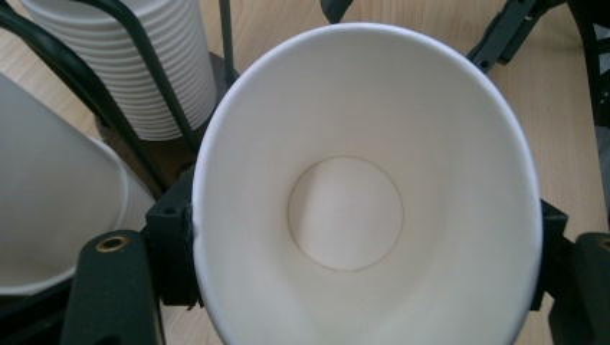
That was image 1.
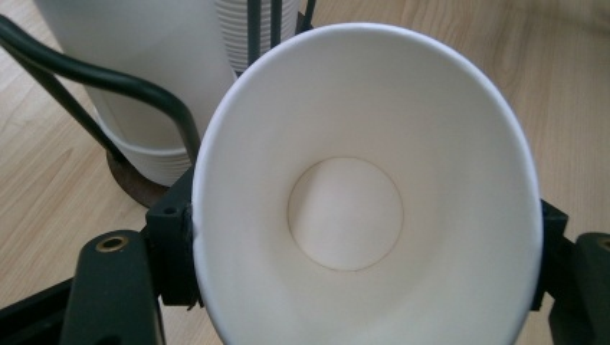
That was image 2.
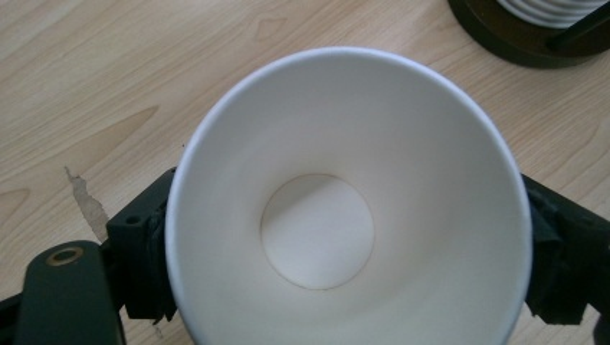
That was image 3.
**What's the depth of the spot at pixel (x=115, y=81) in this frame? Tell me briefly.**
162 mm.

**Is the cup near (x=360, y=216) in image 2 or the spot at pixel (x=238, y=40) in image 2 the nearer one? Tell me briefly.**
The cup near (x=360, y=216) in image 2, it seems.

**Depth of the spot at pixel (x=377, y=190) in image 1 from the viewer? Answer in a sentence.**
It's about 130 mm away.

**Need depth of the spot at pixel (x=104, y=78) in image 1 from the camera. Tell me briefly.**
Looks like 158 mm.

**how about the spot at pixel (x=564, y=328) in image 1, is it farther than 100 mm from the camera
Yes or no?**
No

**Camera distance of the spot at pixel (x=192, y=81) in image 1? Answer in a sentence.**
That's 186 mm.

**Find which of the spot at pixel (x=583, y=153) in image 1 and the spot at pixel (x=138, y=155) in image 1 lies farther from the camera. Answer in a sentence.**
That's the spot at pixel (x=583, y=153) in image 1.

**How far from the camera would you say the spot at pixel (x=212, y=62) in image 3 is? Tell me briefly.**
Approximately 166 mm.

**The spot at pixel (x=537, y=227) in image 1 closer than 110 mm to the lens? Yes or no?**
Yes

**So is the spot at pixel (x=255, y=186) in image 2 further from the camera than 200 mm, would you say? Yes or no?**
No

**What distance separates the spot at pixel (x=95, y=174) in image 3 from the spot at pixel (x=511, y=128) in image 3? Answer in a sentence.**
The distance is about 214 mm.

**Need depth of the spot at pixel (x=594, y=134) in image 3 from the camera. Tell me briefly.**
Around 167 mm.

